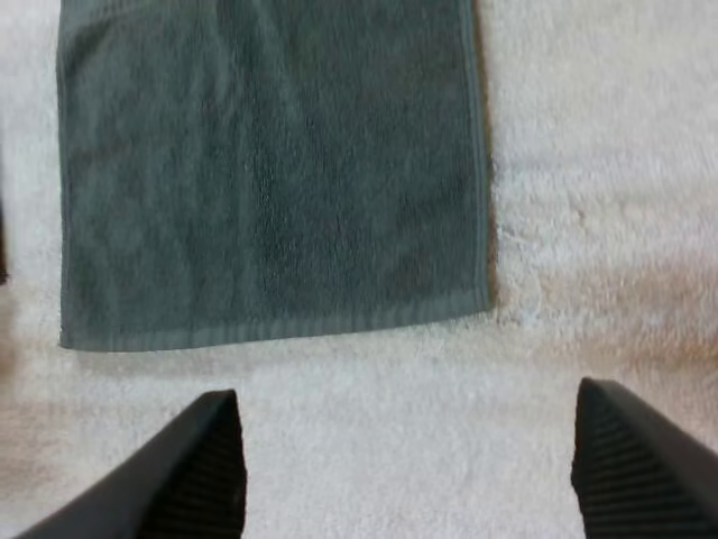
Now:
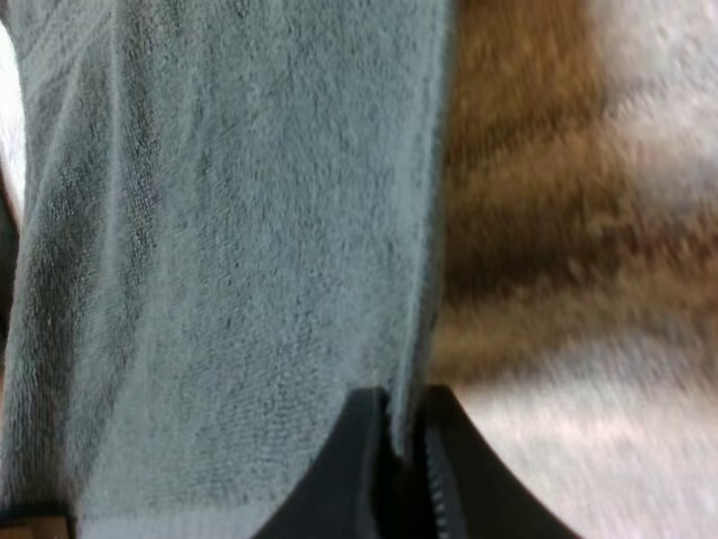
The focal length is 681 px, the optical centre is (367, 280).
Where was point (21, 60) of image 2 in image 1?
[64, 77]
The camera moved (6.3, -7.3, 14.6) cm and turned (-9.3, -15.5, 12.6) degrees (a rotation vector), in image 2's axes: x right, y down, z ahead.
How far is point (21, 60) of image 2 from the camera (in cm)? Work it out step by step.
Match in image 1: (64, 77)
Lens distortion: small
Corrected for the turn = (64, 77) rotated by (9.3, 15.5, -12.6) degrees = (208, 25)
Shift in x = 208 − 21 = 187 px
Pixels from centre = 208 − 367 = -159 px
Depth = (focal length × move right − pixels from centre × move ahead) ÷ shift = (681 × 6.3 − (-159) × 14.6) ÷ 187 = (4290.3 − (-2321.4)) ÷ 187 = 6611.7 ÷ 187 = 35.4 cm
